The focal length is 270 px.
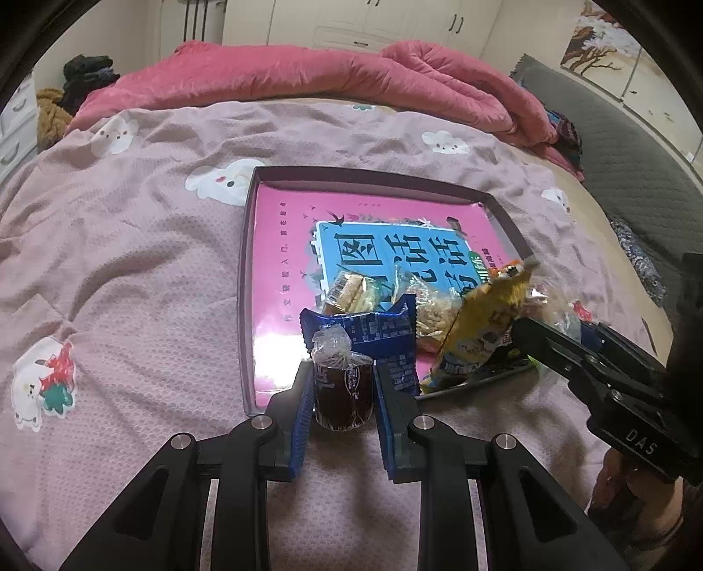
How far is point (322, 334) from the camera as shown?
0.125 meters

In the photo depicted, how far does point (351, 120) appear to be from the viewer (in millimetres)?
376

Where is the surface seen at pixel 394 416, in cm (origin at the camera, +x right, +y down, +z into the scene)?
(1.6, 3.8, 8.3)

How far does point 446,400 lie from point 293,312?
0.128m

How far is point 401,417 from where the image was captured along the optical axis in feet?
0.271

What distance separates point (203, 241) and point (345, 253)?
0.401 feet

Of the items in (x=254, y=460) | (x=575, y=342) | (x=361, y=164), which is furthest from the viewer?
(x=361, y=164)

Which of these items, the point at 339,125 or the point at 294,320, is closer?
the point at 294,320

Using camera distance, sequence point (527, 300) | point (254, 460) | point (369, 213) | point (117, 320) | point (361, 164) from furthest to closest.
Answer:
point (361, 164) → point (369, 213) → point (117, 320) → point (527, 300) → point (254, 460)

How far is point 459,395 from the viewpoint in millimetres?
183

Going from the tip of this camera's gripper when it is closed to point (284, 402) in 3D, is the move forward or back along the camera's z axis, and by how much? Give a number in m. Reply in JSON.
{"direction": "back", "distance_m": 0.041}

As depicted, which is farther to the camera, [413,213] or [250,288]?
[413,213]

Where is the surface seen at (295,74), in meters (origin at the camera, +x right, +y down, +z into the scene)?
(-0.112, -0.497, 0.434)

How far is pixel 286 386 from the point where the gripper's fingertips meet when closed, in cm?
5.3

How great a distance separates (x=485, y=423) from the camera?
0.176 metres

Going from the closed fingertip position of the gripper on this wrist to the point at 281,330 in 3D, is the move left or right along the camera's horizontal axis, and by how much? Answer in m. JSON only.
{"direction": "left", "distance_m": 0.044}

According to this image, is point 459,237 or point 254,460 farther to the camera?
point 459,237

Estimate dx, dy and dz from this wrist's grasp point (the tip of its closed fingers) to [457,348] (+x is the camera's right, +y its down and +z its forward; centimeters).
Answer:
(6.7, -0.6, 2.2)

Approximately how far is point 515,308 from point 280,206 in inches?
8.53

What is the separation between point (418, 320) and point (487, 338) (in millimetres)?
51

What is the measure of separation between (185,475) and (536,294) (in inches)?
6.86

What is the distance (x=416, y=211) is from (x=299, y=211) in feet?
0.435

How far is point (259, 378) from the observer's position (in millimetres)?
161

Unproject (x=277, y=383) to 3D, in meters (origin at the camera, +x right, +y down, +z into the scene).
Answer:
(-0.043, 0.052, 0.162)

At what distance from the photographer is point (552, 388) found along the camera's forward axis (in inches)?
8.02

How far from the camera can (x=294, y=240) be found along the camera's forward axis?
0.229m

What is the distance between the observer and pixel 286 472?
2.54 inches
